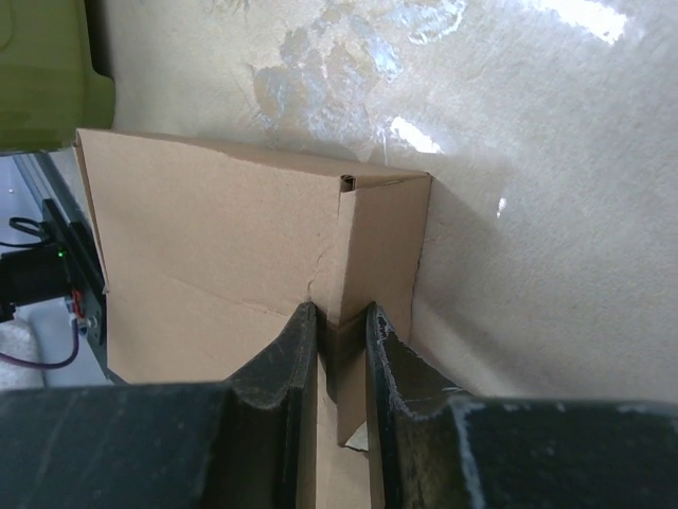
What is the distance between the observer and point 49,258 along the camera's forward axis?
46.4 centimetres

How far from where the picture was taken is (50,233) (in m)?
0.516

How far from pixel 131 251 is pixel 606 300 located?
0.669 ft

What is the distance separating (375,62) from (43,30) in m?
0.262

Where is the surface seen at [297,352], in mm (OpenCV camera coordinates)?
(-12, 21, 96)

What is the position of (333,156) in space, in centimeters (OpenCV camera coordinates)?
(-0.6, -4.6, 18.6)

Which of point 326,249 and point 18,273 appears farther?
point 18,273

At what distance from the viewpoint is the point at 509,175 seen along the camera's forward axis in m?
0.135

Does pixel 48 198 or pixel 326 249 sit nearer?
pixel 326 249

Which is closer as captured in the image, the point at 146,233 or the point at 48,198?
the point at 146,233

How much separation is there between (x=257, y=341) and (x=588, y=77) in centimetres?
14.0

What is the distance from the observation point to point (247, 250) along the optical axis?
0.151m

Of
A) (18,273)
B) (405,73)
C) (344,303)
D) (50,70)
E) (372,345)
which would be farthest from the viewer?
(18,273)

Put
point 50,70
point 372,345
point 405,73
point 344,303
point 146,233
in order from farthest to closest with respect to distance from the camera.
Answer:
1. point 50,70
2. point 146,233
3. point 405,73
4. point 344,303
5. point 372,345

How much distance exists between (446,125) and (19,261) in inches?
19.47

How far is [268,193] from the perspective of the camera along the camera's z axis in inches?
5.36

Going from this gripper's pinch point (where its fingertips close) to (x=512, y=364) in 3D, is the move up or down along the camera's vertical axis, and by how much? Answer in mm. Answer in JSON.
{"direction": "down", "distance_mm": 19}

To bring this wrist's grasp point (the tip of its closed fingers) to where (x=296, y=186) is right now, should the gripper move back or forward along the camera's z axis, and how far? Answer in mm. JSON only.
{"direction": "back", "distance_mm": 22}

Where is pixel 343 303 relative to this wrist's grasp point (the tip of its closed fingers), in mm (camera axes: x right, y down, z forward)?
(0, -5, -23)

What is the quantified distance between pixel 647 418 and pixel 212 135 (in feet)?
0.835

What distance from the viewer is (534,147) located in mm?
128

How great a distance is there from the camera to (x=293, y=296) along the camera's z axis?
143mm

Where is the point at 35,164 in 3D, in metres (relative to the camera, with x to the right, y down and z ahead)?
(-0.412, -0.127, 0.544)

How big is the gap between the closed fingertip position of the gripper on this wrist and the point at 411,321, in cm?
3.9

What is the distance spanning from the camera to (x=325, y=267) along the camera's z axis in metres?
0.130

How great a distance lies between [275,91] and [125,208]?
92 mm

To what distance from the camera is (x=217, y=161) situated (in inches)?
5.87
